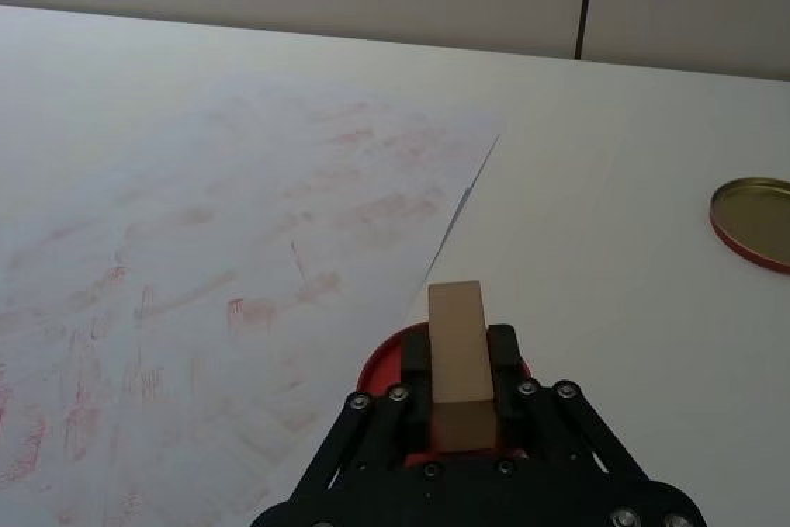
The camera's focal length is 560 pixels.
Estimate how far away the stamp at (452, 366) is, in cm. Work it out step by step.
Real size ≈ 1.8 cm
Endpoints: (430, 368), (490, 365)
Size in the image = √((490 − 430)² + (368 − 365)²) = 60 px
Depth = focal length × real size ÷ size in the image = 560 × 1.8 ÷ 60 = 16.8 cm
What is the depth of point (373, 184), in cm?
30.2
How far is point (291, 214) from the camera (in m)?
0.28
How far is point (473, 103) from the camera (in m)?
0.37
